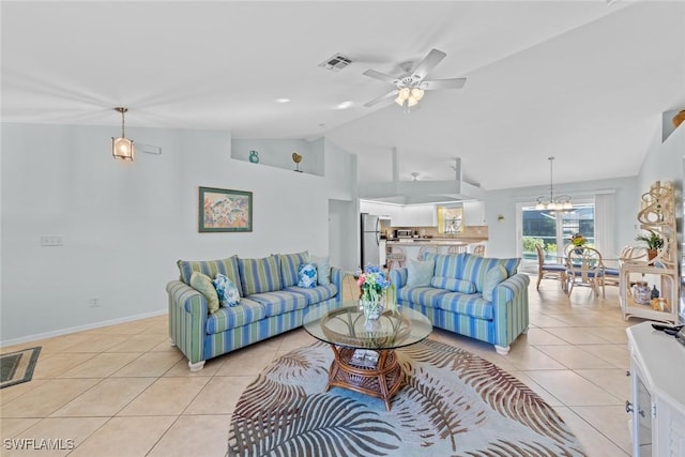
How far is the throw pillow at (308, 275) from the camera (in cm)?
382.8
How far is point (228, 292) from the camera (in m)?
2.965
